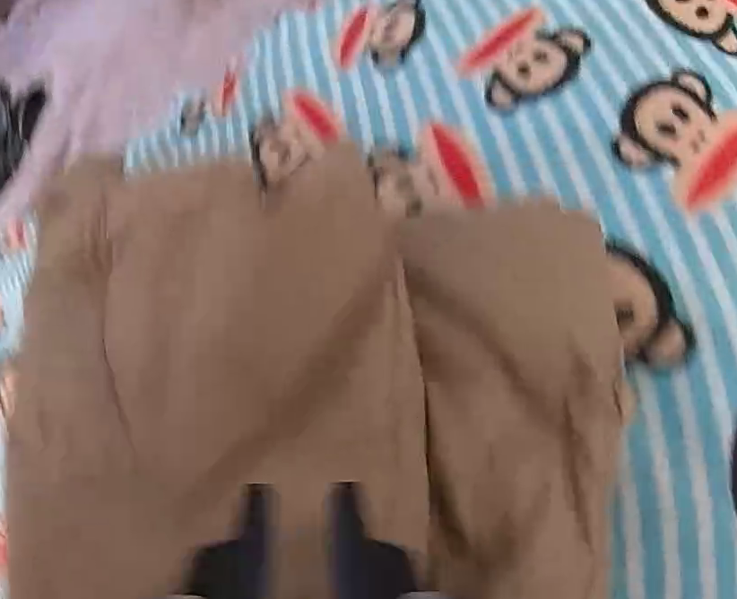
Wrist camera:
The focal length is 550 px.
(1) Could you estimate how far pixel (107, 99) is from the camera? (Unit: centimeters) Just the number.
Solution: 57.1
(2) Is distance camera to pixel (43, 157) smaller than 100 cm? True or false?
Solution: true
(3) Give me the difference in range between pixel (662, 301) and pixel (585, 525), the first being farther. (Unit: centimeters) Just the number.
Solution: 7.7
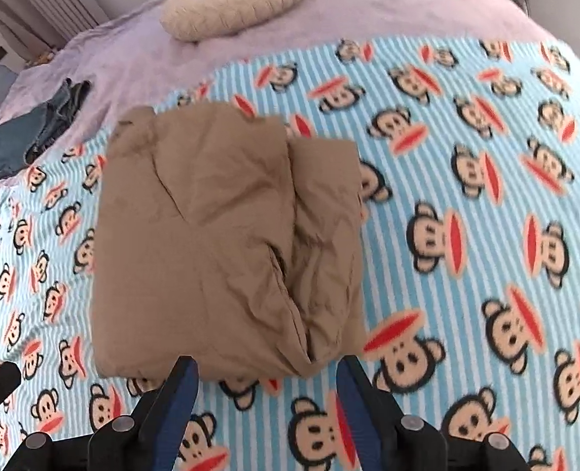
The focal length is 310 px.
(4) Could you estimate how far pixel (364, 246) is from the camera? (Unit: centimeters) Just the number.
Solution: 32.7
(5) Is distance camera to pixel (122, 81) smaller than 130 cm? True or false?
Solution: true
